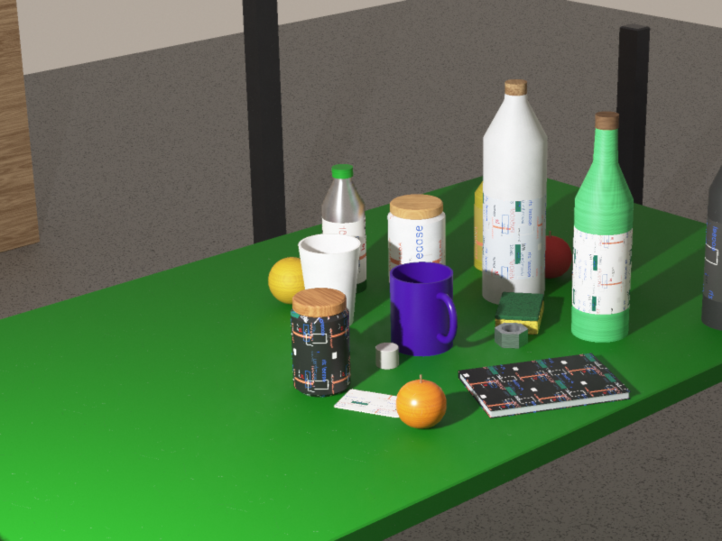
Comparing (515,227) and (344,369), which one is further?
(515,227)

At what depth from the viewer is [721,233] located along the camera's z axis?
83.21 inches

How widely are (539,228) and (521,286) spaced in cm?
8.5

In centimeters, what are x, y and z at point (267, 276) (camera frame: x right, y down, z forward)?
(-13.8, 0.9, 238.5)

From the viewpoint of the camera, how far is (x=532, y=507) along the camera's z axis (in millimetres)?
3190

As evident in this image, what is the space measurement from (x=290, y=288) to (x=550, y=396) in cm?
45.6

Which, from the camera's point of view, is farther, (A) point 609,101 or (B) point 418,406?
(A) point 609,101

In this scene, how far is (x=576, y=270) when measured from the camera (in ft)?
6.95

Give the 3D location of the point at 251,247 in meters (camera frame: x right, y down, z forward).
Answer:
(-0.171, -0.036, 2.505)

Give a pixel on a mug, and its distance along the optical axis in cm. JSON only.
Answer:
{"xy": [422, 308], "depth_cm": 207.4}

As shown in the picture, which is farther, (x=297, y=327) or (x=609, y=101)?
(x=609, y=101)

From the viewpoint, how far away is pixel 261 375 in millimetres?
2052

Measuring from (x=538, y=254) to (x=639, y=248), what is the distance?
0.29 meters

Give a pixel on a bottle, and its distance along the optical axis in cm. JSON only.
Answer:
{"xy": [513, 197], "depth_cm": 219.8}

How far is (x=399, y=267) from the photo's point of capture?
83.69 inches

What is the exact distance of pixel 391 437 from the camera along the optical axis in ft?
6.17

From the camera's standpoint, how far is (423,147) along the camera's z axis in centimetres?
557.6

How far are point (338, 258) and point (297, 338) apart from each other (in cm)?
20.6

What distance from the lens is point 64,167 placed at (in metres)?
5.44
